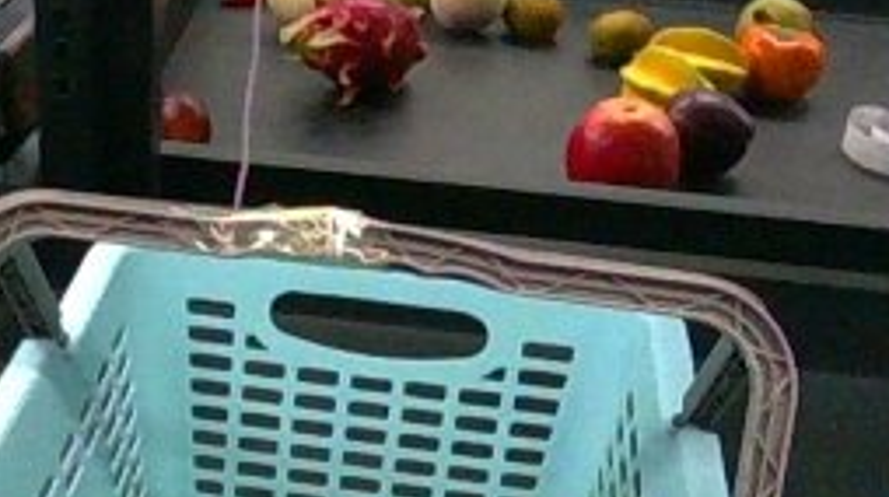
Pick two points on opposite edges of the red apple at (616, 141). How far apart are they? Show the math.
True size ≈ 9.0 cm
Opposite edges: (568, 141), (677, 141)
Apparent size = 677 − 568 = 109 px
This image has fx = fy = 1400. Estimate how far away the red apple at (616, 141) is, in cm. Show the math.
Distance = focal length × true size / apparent size = 1400 × 9.0 / 109 = 115.6 cm
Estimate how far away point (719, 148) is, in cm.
123.5
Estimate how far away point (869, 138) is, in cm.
132.0
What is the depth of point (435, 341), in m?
0.703
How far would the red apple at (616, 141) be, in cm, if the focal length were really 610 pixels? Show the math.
Distance = focal length × true size / apparent size = 610 × 9.0 / 109 = 50.4 cm
